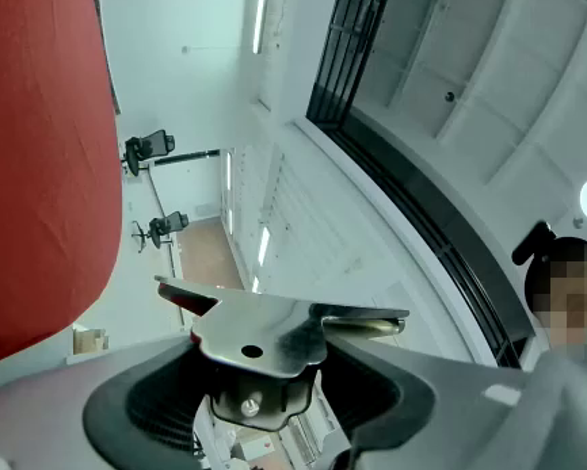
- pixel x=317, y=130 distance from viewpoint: 2.50 m.
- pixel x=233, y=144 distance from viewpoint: 3.48 m.
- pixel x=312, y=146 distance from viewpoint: 2.46 m.
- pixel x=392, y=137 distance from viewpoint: 3.51 m.
